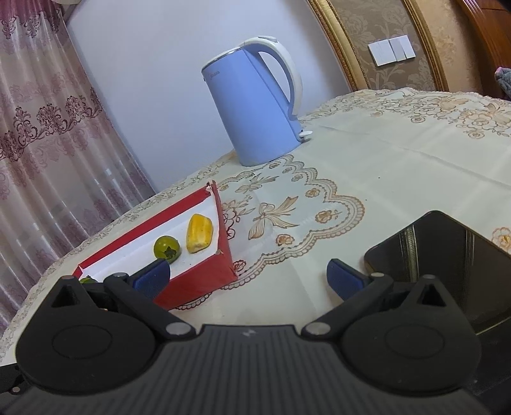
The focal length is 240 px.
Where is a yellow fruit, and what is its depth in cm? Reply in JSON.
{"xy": [199, 235], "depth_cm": 27.8}
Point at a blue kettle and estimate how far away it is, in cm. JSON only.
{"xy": [259, 120], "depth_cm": 43.0}
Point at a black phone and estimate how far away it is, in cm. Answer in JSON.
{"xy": [437, 245], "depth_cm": 12.1}
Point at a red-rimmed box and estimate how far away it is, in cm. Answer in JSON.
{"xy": [197, 274], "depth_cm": 19.7}
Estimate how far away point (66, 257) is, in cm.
63.7
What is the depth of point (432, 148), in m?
0.223
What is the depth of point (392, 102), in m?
0.427
